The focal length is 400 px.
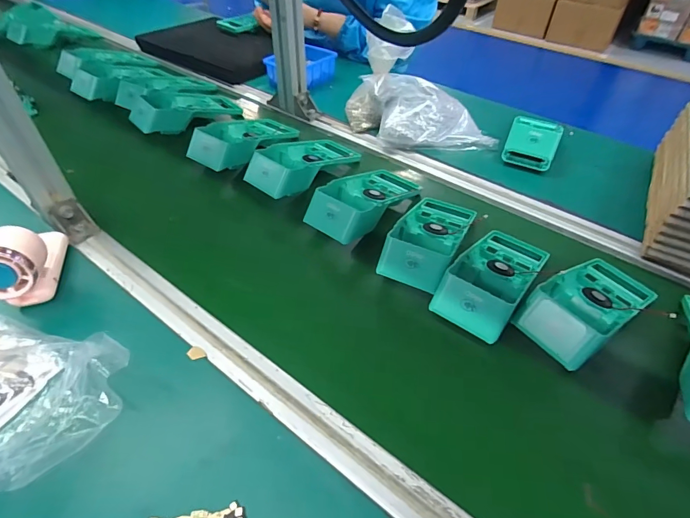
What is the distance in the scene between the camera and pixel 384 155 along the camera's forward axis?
2.304 feet

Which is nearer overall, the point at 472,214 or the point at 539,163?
the point at 472,214

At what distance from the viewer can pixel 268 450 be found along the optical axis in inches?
13.51

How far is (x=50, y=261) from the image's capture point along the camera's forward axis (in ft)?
1.556

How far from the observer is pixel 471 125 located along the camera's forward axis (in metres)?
0.745

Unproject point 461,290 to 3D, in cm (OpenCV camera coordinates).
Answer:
(12.2, 3.2, 41.7)

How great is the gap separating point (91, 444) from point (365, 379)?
24.6 cm

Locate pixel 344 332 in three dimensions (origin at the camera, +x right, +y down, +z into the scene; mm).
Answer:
(0, 81, 442)

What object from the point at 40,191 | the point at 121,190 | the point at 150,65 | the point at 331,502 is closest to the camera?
the point at 331,502

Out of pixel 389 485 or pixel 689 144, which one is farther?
pixel 689 144

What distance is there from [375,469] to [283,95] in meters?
0.672

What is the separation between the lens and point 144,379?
38.7cm

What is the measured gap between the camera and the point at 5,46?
3.255 feet

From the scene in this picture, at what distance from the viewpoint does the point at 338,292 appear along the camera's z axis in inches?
19.04

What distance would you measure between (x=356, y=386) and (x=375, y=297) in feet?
0.362

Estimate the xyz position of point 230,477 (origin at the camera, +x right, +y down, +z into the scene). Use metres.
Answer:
(-0.093, 0.177, 0.328)

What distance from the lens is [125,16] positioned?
157.7cm

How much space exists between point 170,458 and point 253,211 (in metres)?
0.359

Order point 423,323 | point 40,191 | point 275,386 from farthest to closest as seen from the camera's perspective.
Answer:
1. point 40,191
2. point 423,323
3. point 275,386

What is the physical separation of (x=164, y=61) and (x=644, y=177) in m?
1.039

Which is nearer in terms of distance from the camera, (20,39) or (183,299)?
(183,299)

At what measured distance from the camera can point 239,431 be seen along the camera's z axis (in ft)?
1.163

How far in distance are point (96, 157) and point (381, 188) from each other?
48.5cm
